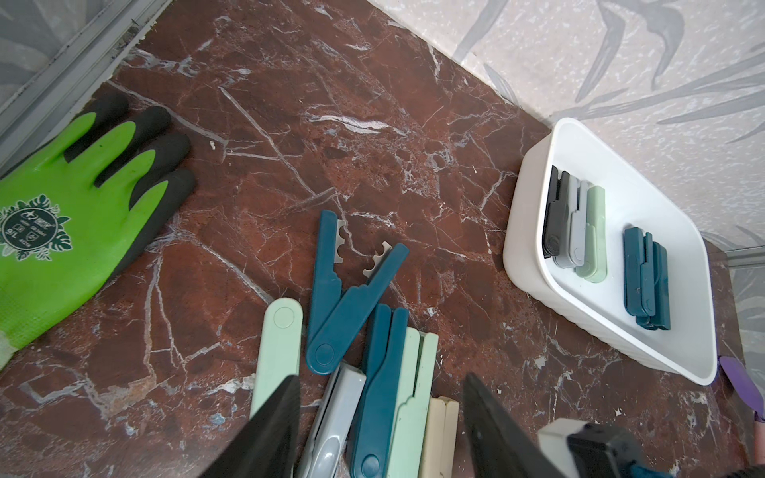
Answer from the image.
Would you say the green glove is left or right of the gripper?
left
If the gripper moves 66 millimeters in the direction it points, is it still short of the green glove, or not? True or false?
True
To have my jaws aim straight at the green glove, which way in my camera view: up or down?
up
